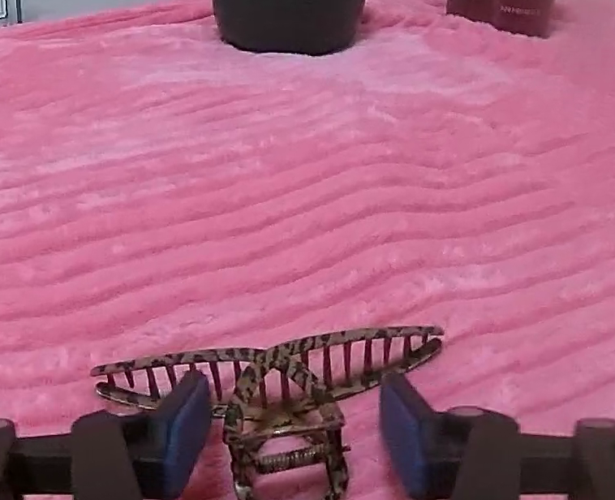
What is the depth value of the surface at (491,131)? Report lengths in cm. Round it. 33
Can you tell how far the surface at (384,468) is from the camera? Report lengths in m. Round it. 0.16
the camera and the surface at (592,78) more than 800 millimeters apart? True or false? false
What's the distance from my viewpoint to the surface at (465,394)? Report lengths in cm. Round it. 18
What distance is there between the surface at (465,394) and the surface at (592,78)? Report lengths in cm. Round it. 36
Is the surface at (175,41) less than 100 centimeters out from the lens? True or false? true
